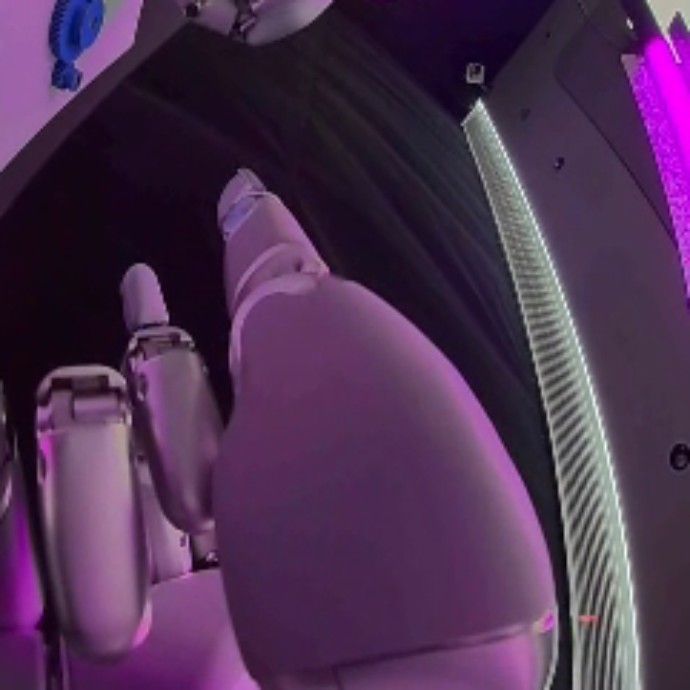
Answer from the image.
Operator: So how far away from us is the spot at pixel (513,233) in this picture? Measure in meters. Answer in JSON.
Robot: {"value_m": 2.15}
Operator: So how far away from us is the spot at pixel (78,7) in this picture? Measure in meters. Answer in JSON.
Robot: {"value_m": 0.19}
Operator: Is the spot at pixel (465,27) less than 4.8 m out from the lens? Answer in JSON.
Robot: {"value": true}
Operator: Please report the distance between the lens and the spot at pixel (522,107). Measure in meters. Answer in JSON.
Robot: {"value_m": 2.51}
